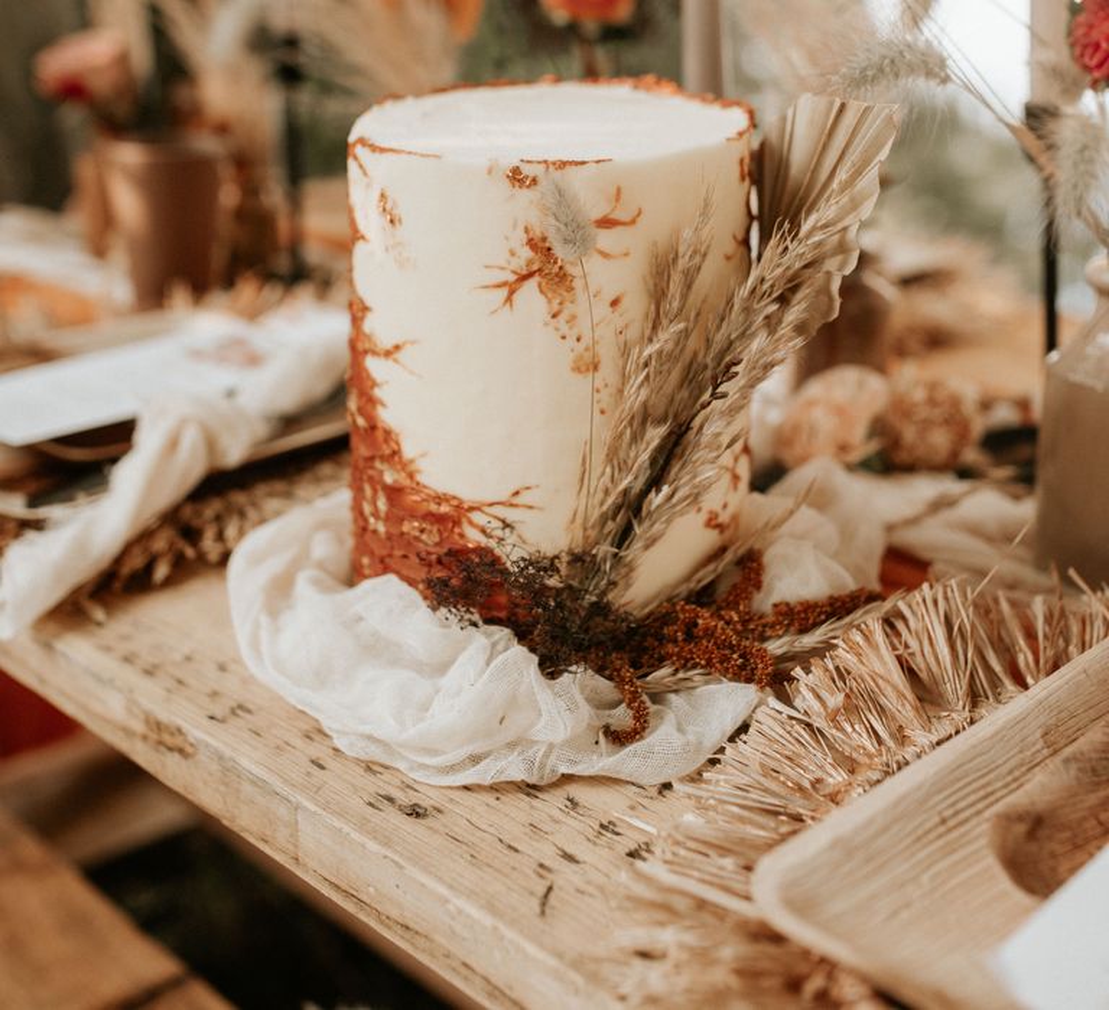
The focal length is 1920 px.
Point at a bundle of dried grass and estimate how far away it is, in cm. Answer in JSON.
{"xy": [734, 334], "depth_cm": 76.7}
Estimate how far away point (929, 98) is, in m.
0.824
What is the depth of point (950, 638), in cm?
80.0
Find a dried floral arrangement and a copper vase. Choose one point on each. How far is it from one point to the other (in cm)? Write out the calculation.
Dried floral arrangement: pixel (690, 430), depth ≈ 77.3 cm
Copper vase: pixel (165, 209), depth ≈ 139.8 cm
Gap in the image plane ≈ 38.5 cm
Depth gap = 139.8 − 77.3 = 62.5 cm
Distance = √(gap in the image plane² + depth gap²) = √(38.5² + 62.5²) = 73.4 cm
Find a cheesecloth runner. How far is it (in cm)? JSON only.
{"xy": [494, 680], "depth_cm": 76.4}
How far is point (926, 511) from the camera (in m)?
0.980
